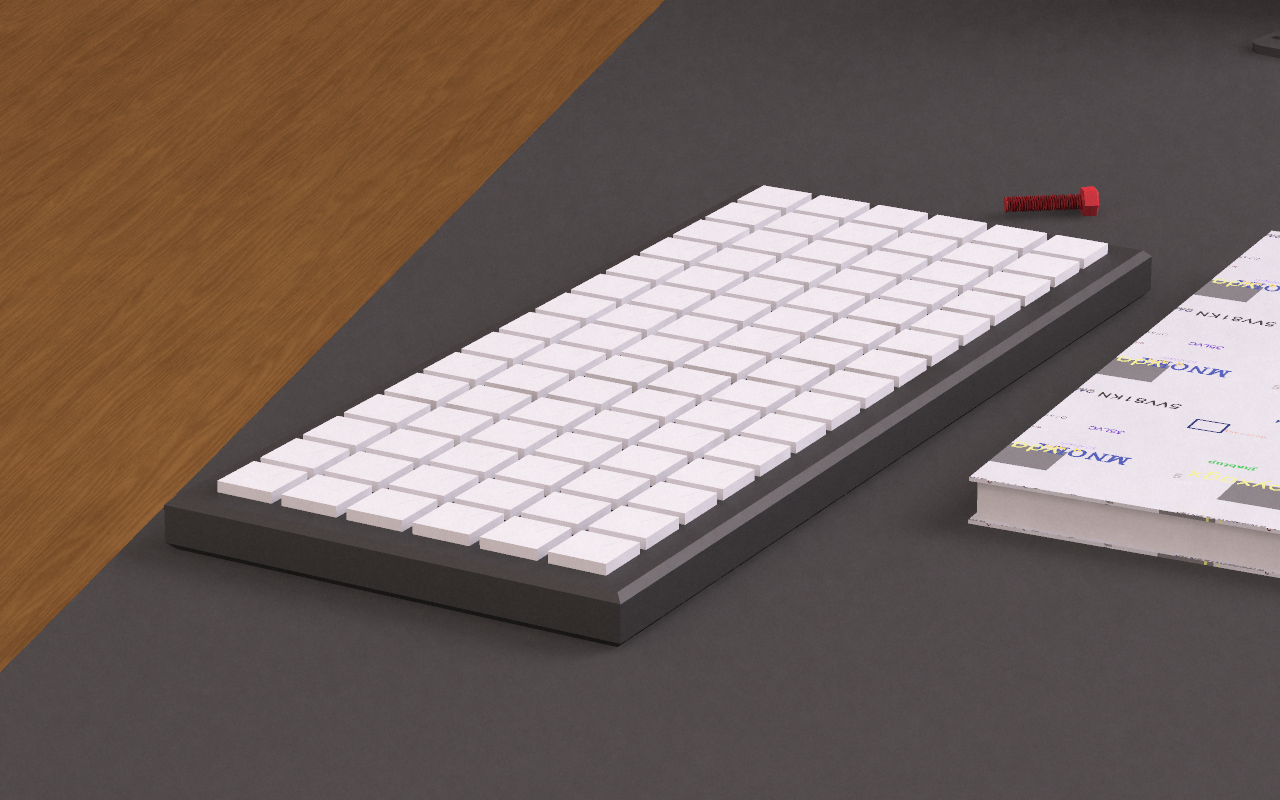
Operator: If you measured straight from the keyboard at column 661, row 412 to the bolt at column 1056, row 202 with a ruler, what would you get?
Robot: 0.25 m
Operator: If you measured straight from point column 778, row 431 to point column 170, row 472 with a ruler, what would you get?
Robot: 2.11 m
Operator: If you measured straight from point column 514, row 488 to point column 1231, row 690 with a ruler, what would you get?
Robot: 0.19 m
